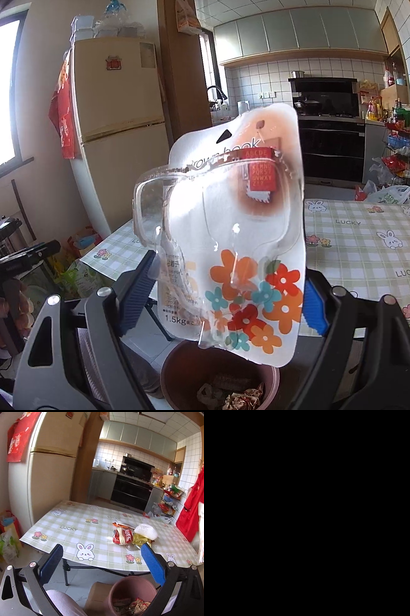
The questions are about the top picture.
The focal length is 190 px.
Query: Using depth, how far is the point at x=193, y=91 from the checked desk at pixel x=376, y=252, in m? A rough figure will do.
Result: Around 1.17 metres.
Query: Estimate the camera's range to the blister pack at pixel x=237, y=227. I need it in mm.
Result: Around 107 millimetres.
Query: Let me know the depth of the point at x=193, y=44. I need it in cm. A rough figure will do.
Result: Around 92 centimetres.
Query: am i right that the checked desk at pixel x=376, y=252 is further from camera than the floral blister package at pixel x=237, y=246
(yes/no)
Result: Yes.
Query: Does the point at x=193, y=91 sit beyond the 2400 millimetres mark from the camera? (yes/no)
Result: No.
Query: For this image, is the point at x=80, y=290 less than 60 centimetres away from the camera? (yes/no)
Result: No.
